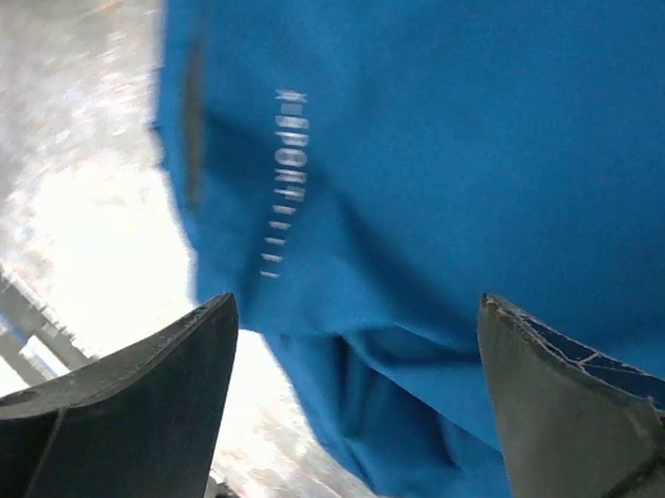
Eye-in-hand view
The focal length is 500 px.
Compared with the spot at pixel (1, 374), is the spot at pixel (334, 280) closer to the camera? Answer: yes
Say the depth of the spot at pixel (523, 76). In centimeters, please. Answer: Maybe 18.0 centimeters.
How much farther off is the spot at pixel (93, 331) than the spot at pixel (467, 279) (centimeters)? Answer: Roughly 26.7 centimeters.
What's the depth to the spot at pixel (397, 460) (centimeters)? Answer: I'd estimate 23.6 centimeters.
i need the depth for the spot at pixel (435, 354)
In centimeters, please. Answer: That's 22.7 centimeters.
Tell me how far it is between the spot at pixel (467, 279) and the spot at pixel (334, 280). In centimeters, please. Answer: That's roughly 6.4 centimeters.
